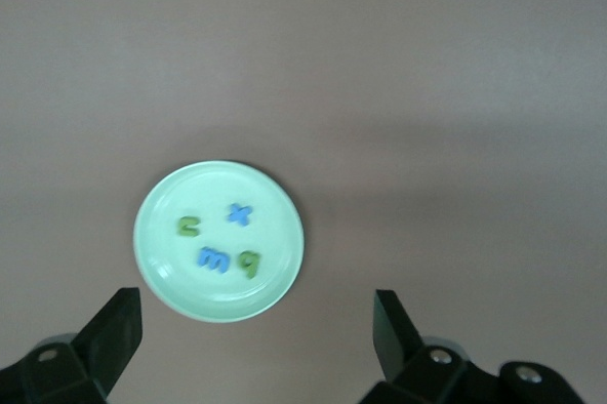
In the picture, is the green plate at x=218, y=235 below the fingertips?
no
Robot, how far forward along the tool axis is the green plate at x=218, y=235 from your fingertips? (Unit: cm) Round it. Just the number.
32
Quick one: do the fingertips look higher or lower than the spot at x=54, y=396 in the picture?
higher
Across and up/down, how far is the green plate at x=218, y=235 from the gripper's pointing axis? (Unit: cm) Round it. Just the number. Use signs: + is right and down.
[-7, 6]
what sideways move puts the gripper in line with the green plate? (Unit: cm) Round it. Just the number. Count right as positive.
-7
